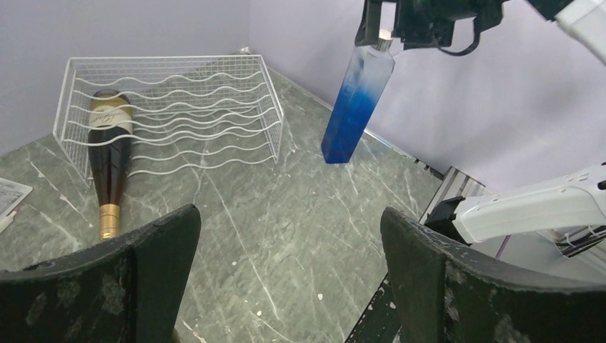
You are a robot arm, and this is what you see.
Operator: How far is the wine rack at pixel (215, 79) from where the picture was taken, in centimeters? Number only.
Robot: 83.3
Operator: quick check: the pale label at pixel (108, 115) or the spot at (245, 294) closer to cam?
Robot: spot at (245, 294)
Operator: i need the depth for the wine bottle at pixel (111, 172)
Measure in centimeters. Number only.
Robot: 54.6
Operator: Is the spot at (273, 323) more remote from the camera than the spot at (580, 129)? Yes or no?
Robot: No
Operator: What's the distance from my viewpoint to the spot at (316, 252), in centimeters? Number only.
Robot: 57.8
